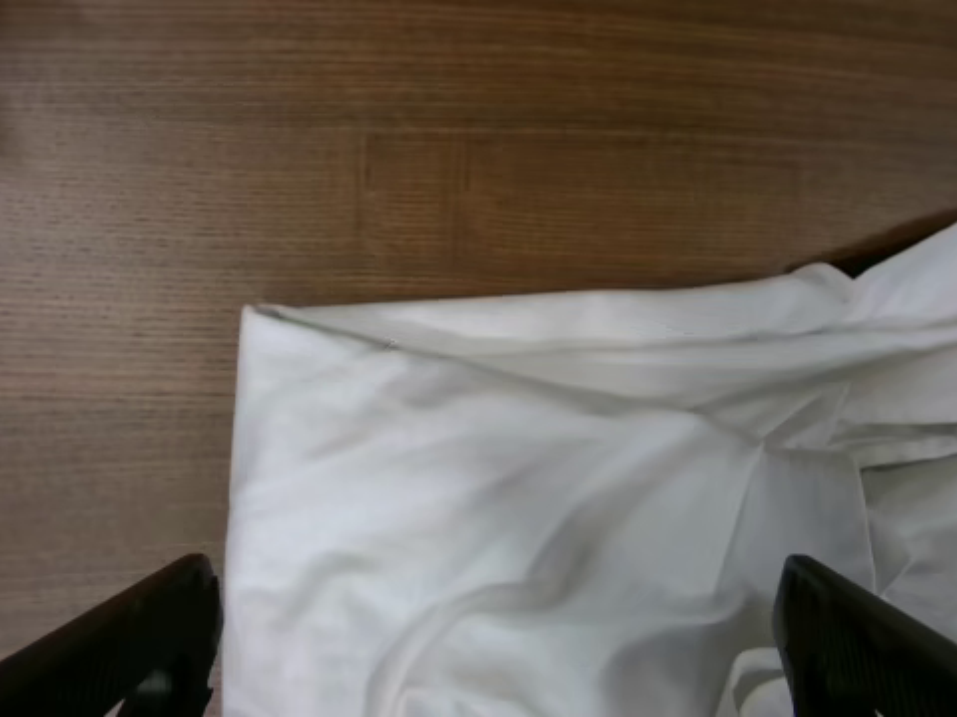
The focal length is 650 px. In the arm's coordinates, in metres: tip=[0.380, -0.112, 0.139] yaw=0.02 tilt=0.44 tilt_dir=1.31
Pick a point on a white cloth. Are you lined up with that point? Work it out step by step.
White cloth: at (545, 469)
Going straight down, the gripper lands at: (448, 435)
Offset right in the picture ≈ 0.038 m
Offset up in the picture ≈ -0.014 m
Picture right, in the arm's axes = (cos(yaw), sin(yaw)) = (cos(0.02), sin(0.02)) = (1.000, 0.020)
Picture up, in the arm's axes = (-sin(yaw), cos(yaw)) = (-0.020, 1.000)
Move = offset right × picture right + offset up × picture up = 0.038 × (1.000, 0.020) + (-0.014) × (-0.020, 1.000) = (0.038, -0.013) m
Target = tip + move = (0.380, -0.112) + (0.038, -0.013) = (0.418, -0.125) m
Length of the move = √(0.038² + (-0.013)²) = 0.040 m
Lined up (within 0.02 m)? 0.040 ≥ 0.02, so no
